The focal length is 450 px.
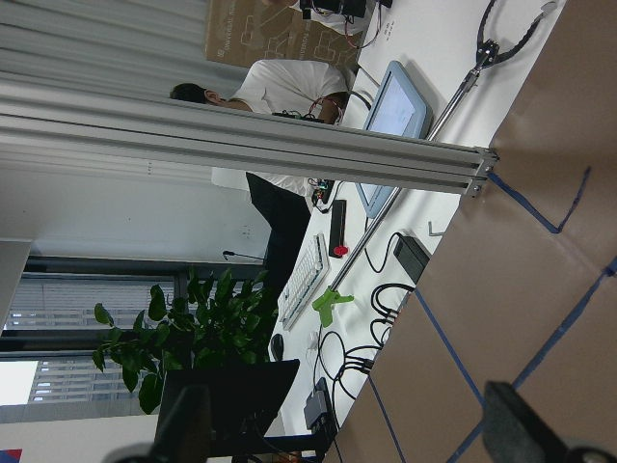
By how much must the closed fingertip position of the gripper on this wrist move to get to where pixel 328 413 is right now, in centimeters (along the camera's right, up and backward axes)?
(3.6, -42.9, -104.0)

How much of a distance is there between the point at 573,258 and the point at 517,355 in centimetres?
14.3

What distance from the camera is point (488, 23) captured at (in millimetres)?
745

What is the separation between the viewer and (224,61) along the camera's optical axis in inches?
108.04

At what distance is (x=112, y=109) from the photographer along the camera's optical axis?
0.445 m

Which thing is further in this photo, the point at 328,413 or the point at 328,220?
the point at 328,220

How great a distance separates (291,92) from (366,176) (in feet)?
3.587

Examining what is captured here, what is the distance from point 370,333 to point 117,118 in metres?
0.690

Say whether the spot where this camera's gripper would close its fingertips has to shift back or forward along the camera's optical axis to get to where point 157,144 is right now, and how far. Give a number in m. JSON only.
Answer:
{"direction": "forward", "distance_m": 0.313}

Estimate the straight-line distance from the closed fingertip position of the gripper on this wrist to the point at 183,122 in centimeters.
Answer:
38.4

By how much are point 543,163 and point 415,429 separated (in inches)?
18.69

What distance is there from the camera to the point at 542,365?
521 mm

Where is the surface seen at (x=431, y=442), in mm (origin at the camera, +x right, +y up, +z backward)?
(190, -331, -704)

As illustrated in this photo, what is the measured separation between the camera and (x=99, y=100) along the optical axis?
438 millimetres

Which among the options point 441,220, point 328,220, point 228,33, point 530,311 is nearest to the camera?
point 530,311

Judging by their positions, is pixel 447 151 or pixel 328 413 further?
pixel 328 413

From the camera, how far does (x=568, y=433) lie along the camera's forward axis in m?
0.483

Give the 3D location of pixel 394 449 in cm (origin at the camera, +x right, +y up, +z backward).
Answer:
(15.0, -38.9, -80.0)

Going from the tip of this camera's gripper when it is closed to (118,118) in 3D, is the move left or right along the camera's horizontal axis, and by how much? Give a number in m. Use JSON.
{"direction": "left", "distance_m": 0.204}

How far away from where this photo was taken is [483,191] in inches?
24.49

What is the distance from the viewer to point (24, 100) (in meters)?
0.418

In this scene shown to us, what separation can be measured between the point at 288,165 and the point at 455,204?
38.9 cm

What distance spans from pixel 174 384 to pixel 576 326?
822 millimetres

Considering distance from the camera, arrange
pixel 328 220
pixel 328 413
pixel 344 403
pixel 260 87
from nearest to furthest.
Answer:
pixel 344 403
pixel 328 413
pixel 328 220
pixel 260 87

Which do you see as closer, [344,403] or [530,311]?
[530,311]

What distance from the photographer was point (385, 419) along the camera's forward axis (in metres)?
0.835

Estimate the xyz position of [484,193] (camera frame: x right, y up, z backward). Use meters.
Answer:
(0.241, 0.053, -0.621)
